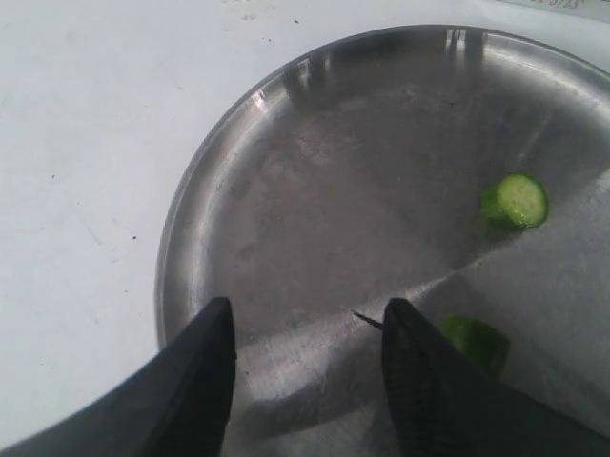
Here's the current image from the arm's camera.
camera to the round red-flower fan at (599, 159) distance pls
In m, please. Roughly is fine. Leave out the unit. No round red-flower fan in this image.
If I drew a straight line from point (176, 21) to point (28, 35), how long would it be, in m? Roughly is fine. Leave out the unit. 0.08
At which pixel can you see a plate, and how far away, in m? (287, 190), 0.23 m
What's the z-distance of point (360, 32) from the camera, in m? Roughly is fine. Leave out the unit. 0.26
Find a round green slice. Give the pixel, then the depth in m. (519, 200), 0.19 m
